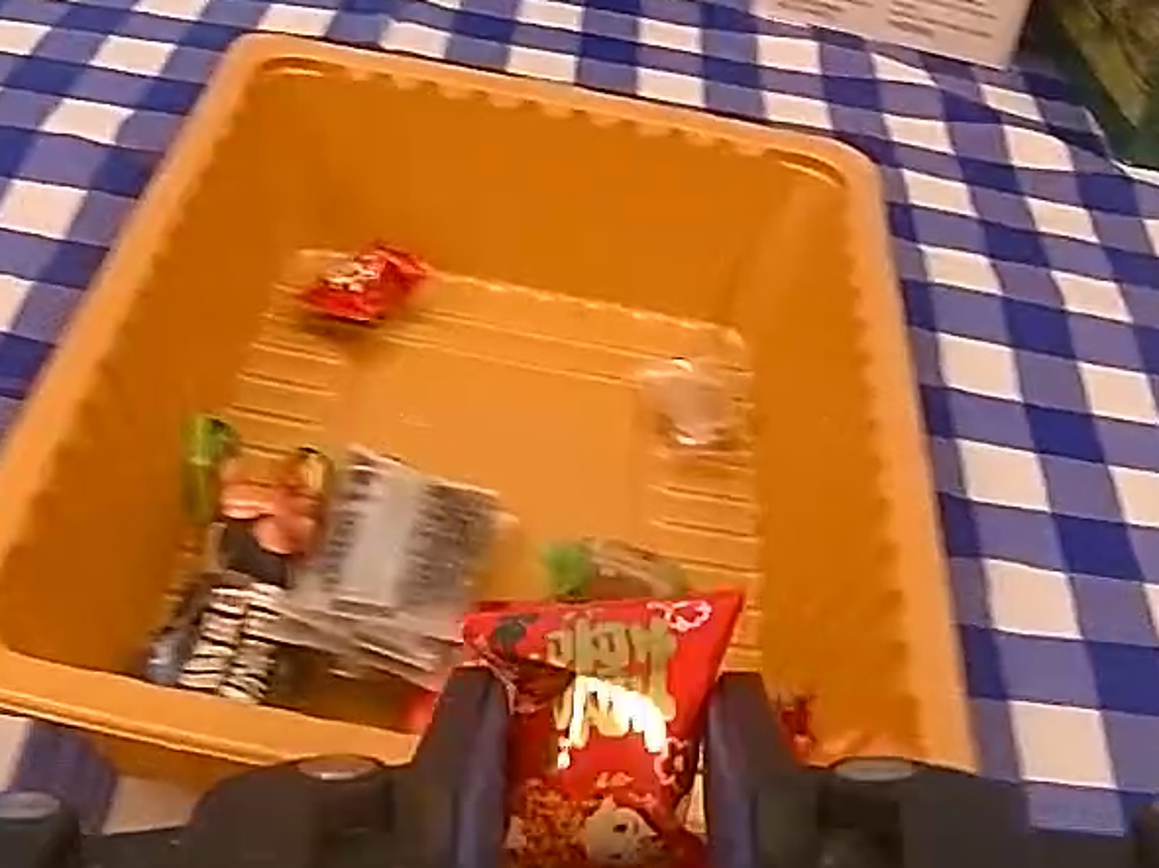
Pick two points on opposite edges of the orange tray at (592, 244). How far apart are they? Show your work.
Actual size ≈ 22.5 cm
Opposite edges: (19, 412), (915, 394)
Size in pixels = √((915 − 19)² + (412 − 394)²) = 896 px
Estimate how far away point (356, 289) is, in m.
0.444
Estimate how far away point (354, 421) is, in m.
0.426
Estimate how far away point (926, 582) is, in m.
0.327
